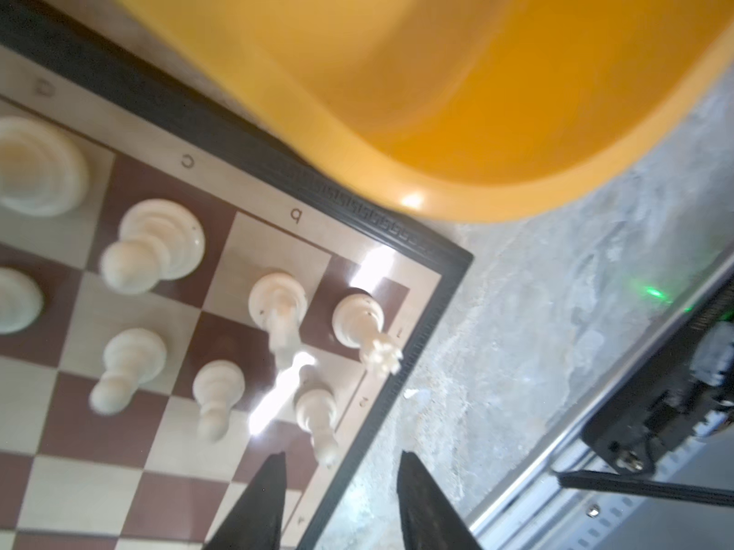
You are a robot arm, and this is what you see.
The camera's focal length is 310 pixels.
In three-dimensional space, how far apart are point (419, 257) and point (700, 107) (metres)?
Close to 0.144 metres.
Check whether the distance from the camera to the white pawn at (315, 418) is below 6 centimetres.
Nope.
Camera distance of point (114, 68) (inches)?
The depth is 2.8 inches.
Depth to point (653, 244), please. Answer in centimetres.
The camera is 16.8 centimetres from point (653, 244).
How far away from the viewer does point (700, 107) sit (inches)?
It's roughly 5.9 inches from the lens.
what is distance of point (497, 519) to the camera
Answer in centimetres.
20.5 centimetres from the camera.
